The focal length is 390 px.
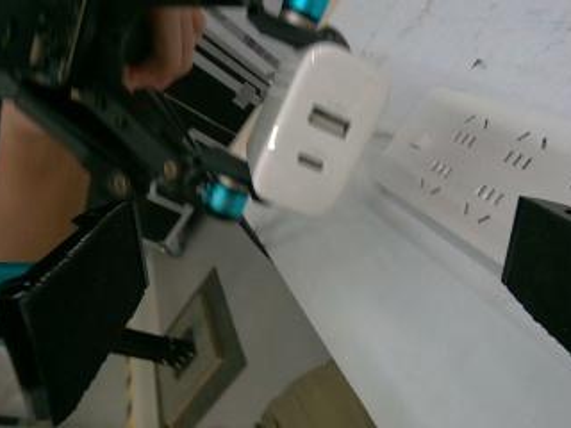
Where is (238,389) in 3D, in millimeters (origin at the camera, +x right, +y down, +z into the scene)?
(-165, 612, 1347)

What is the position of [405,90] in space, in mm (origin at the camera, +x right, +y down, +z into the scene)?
(114, -117, 365)

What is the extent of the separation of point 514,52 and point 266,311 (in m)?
1.237

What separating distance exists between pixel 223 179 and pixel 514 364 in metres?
0.189

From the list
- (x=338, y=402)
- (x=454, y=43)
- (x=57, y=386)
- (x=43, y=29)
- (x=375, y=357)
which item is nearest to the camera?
(x=57, y=386)

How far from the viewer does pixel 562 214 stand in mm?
82

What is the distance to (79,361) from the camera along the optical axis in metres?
0.070

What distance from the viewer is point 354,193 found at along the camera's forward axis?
1.185 feet

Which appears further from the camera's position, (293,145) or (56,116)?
(56,116)

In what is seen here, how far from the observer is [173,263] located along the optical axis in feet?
7.213

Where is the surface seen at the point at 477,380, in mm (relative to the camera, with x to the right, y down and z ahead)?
(110, 96, 222)

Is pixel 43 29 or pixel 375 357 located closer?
pixel 43 29

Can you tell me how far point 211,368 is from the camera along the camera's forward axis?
1.517 meters

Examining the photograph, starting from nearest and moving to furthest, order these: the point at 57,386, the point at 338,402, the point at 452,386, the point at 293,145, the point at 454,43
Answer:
1. the point at 57,386
2. the point at 293,145
3. the point at 452,386
4. the point at 454,43
5. the point at 338,402

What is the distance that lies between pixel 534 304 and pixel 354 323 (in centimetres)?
22.2

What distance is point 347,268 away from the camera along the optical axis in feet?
1.081

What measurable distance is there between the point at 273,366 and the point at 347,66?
4.210 feet

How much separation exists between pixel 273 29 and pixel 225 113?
4.093 ft

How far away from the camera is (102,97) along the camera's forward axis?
0.144m

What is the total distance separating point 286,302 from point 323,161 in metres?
1.273

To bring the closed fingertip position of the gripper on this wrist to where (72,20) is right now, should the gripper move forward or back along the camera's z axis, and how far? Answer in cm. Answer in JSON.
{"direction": "forward", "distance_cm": 2.5}

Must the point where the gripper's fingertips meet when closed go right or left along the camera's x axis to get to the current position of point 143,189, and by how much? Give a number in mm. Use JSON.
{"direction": "left", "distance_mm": 65}

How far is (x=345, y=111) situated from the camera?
0.106 m

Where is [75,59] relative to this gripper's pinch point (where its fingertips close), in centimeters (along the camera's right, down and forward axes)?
(-8.5, -6.3, 2.8)

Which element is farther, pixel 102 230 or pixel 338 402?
pixel 338 402

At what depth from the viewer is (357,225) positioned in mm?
340

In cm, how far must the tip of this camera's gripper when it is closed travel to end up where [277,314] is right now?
128.9
